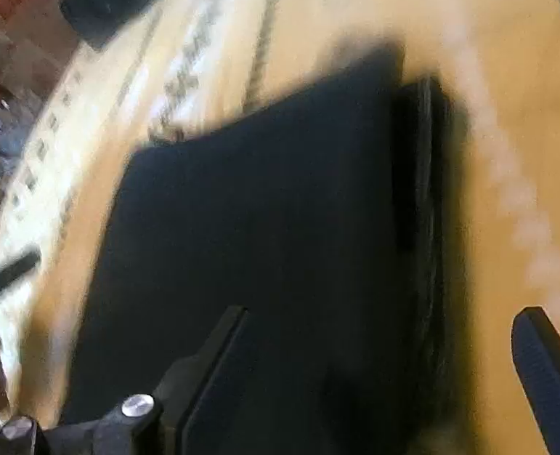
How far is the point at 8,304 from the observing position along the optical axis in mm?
626

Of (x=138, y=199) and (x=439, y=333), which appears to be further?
(x=138, y=199)

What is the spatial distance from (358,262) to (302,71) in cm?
23.6

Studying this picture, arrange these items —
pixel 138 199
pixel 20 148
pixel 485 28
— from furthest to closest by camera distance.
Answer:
pixel 20 148 > pixel 138 199 > pixel 485 28

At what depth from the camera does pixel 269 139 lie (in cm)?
26.0

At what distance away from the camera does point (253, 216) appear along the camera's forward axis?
0.238 metres

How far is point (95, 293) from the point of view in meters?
0.346

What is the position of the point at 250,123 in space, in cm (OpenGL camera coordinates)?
(-2.0, 6.7, -28.7)

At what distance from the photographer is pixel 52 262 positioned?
54.0cm

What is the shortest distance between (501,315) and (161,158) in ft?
0.964

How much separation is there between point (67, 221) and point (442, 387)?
0.543m

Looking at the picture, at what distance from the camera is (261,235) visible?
0.226 meters

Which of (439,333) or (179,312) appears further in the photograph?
(179,312)

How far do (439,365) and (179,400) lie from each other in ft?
0.411

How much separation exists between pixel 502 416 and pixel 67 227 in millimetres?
557

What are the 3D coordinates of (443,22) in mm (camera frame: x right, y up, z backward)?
(109, 143, -273)

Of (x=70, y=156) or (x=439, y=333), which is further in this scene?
(x=70, y=156)

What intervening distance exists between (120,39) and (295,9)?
0.658 m

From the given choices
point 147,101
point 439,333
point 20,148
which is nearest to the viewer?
point 439,333

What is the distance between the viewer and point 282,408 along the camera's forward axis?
0.169 m

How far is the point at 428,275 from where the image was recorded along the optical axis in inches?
7.19

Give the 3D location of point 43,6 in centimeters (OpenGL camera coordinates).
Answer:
(-120.4, 101.4, -175.8)

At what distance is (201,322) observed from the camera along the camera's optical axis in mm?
232
